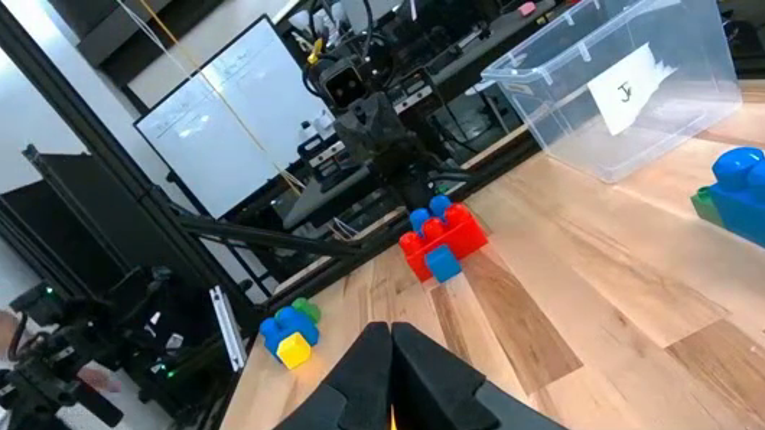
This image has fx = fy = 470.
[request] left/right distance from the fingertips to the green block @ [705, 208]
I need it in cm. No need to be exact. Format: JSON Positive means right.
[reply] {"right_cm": 26}
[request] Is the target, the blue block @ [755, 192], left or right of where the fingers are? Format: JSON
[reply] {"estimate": "right"}
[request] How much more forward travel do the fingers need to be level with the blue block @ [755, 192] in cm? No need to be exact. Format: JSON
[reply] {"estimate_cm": 20}
